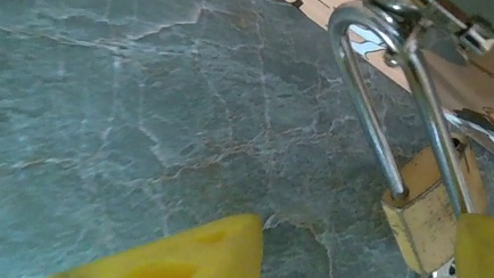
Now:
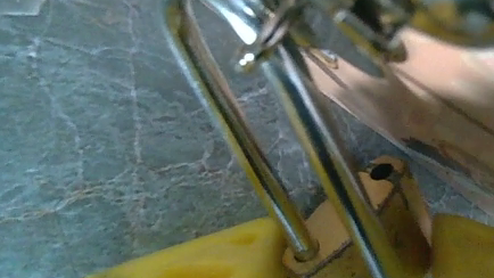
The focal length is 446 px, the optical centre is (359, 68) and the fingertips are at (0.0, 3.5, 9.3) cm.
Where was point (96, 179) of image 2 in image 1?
[241, 139]
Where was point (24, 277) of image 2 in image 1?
[199, 207]
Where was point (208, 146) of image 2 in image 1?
[316, 115]
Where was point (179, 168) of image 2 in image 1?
[296, 131]
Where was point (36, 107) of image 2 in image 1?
[199, 89]
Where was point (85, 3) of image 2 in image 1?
[227, 13]
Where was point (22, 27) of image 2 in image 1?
[187, 32]
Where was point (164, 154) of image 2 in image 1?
[285, 121]
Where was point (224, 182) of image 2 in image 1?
[328, 141]
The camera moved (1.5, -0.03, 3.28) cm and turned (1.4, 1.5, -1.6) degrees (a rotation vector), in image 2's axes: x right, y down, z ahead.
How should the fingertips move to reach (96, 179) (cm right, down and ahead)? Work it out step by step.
Same point in image 1: (241, 139)
Lens distortion: small
Corrected for the turn = (241, 139) rotated by (-1.4, -1.5, 1.6) degrees = (226, 147)
Parallax in x = 226 − 96 = 130 px
Pixels from centre = 226 − 359 = -133 px
Depth = (focal length × move right − pixels from centre × move ahead) / parallax = (446 × 1.5 − (-133) × 3.28) / 130 = (669 − (-436.24)) / 130 = 1105.24 / 130 = 8.5 cm
Right of the camera = (x − centre x) × depth / focal length = (96 − 359) × 8.5 / 446 = -5.0 cm
Down from the camera = (y − centre y) × depth / focal length = (179 − 68) × 8.5 / 446 = 2.1 cm
Offset = (right, down, depth) − fingertips = (-5.0, 2.1, 8.5) − (0.0, 3.5, 9.3) = (-5.0, -1.4, -0.8) cm
Between the fingers? no
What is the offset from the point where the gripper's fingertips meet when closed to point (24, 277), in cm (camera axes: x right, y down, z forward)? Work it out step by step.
Same point in image 1: (199, 207)
Lens distortion: small
Corrected for the turn = (199, 207) rotated by (-1.4, -1.5, 1.6) degrees = (180, 216)
Parallax in x = 180 − 24 = 156 px
Pixels from centre = 180 − 359 = -179 px
Depth = (focal length × move right − pixels from centre × move ahead) / parallax = (446 × 1.5 − (-179) × 3.28) / 156 = (669 − (-587.12)) / 156 = 1256.12 / 156 = 8.1 cm
Right of the camera = (x − centre x) × depth / focal length = (24 − 359) × 8.1 / 446 = -6.1 cm
Down from the camera = (y − centre y) × depth / focal length = (277 − 68) × 8.1 / 446 = 3.8 cm
Offset = (right, down, depth) − fingertips = (-6.1, 3.8, 8.1) − (0.0, 3.5, 9.3) = (-6.1, 0.3, -1.2) cm
Between the fingers? no
